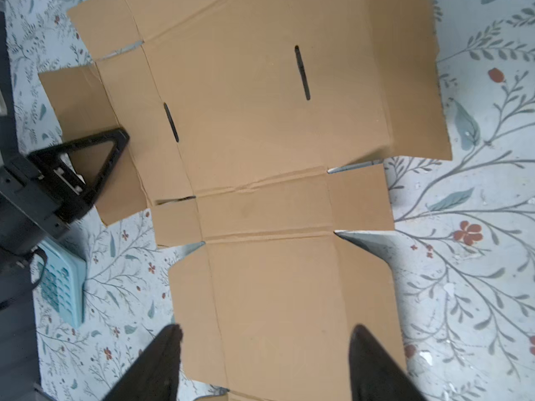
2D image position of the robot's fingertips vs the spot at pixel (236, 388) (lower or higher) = higher
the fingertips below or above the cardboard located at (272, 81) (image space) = below
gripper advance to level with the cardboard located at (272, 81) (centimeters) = 18.7
